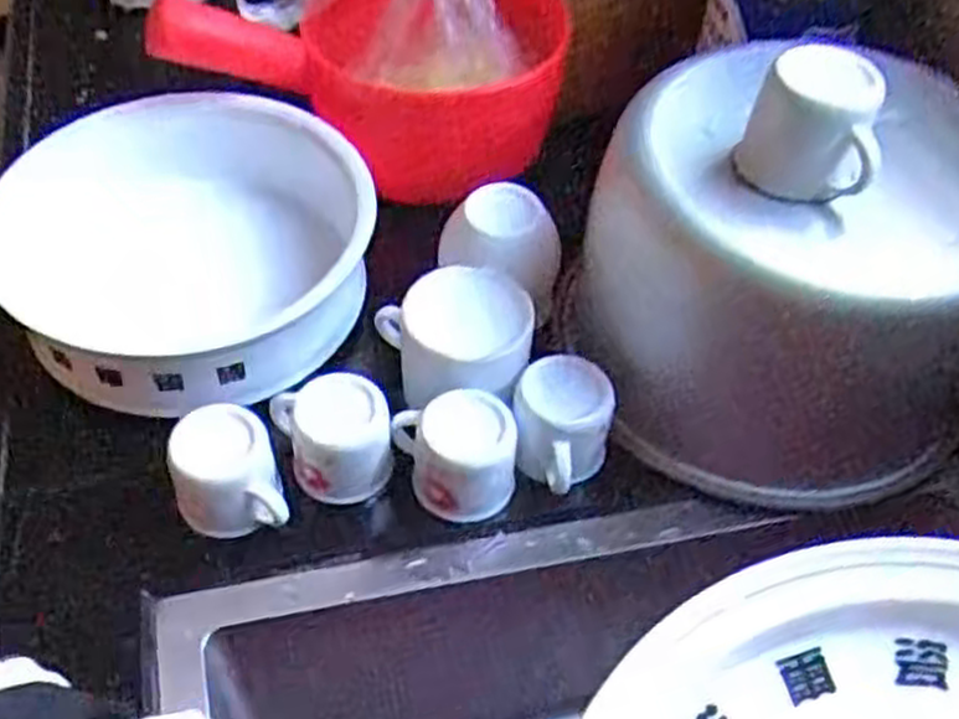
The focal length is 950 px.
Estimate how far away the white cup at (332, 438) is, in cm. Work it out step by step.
Edge pixels: (332, 372), (332, 505)
True span ≈ 7.0 cm
Span in the image = 505 − 372 = 133 px
Depth = focal length × true span ÷ span in the image = 950 × 7.0 ÷ 133 = 50.0 cm
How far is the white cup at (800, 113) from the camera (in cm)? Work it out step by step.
Edge pixels: (809, 42), (809, 203)
True span ≈ 7.3 cm
Span in the image = 203 − 42 = 161 px
Depth = focal length × true span ÷ span in the image = 950 × 7.3 ÷ 161 = 43.1 cm
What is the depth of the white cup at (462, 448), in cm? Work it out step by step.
Edge pixels: (456, 389), (456, 523)
True span ≈ 7.0 cm
Span in the image = 523 − 389 = 134 px
Depth = focal length × true span ÷ span in the image = 950 × 7.0 ÷ 134 = 49.6 cm
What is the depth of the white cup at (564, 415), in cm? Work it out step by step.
Edge pixels: (563, 354), (563, 495)
True span ≈ 7.4 cm
Span in the image = 495 − 354 = 141 px
Depth = focal length × true span ÷ span in the image = 950 × 7.4 ÷ 141 = 49.9 cm
